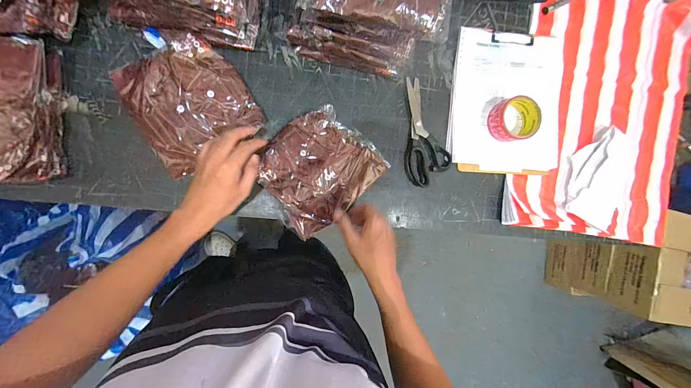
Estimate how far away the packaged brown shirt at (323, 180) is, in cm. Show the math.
Edge pixels: (288, 223), (370, 142)
True size parallel to the image plane ≈ 22.1 cm
Apparent size = sqrt((370 - 288)^2 + (223 - 142)^2) = 115 px
Focal length ≈ 300 px
Depth = focal length * true size / apparent size = 300 * 22.1 / 115 = 57.7 cm
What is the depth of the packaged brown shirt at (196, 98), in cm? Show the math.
Edge pixels: (124, 65), (193, 172)
True size parallel to the image plane ≈ 22.5 cm
Apparent size = sqrt((193 - 124)^2 + (172 - 65)^2) = 127 px
Depth = focal length * true size / apparent size = 300 * 22.5 / 127 = 53.1 cm
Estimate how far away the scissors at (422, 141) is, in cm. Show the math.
Edge pixels: (418, 79), (416, 186)
True size parallel to the image plane ≈ 22.5 cm
Apparent size = sqrt((418 - 416)^2 + (186 - 79)^2) = 107 px
Depth = focal length * true size / apparent size = 300 * 22.5 / 107 = 63.1 cm
